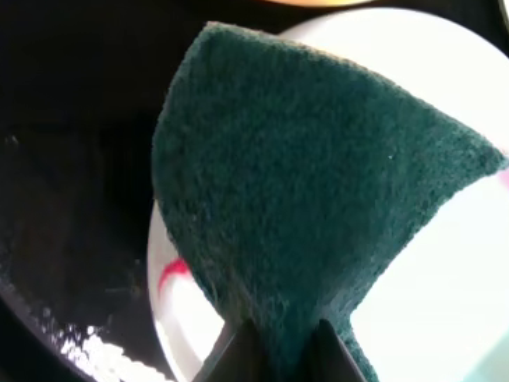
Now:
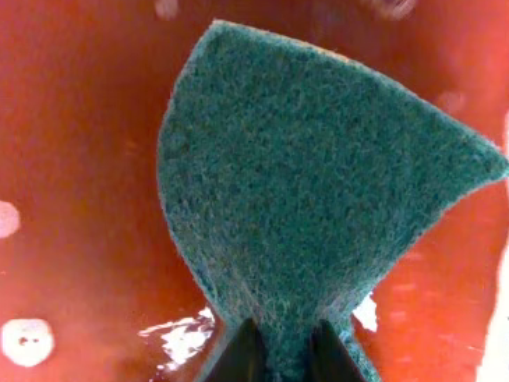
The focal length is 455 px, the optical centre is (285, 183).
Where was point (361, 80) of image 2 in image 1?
moved
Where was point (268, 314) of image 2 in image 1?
moved
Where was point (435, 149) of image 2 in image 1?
moved
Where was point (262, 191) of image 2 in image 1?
moved
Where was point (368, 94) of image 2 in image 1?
moved
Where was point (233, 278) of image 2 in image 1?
moved
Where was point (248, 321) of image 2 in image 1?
on the gripper
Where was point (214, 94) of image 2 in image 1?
moved
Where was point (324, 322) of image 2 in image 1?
on the gripper
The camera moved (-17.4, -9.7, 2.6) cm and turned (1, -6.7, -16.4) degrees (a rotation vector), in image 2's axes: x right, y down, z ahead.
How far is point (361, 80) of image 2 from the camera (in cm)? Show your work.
Same point in image 1: it moved, so can't triangulate
Estimated depth: about 9.0 cm
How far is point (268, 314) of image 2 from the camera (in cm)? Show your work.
Same point in image 1: it moved, so can't triangulate
Estimated depth: about 8.7 cm
